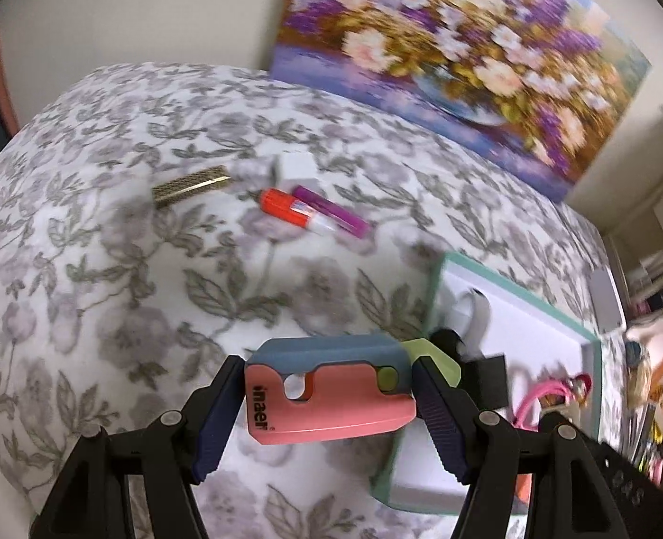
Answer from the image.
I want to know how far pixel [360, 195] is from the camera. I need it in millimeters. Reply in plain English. Pixel [360, 195] is at a depth of 316 millimeters.
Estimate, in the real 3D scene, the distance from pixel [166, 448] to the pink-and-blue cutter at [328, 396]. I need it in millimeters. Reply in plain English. Taking depth into account, pixel [166, 448] and the pink-and-blue cutter at [328, 396] are 62 millimeters apart.
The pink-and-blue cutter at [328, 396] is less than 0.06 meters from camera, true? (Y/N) N
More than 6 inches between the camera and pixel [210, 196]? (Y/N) Y
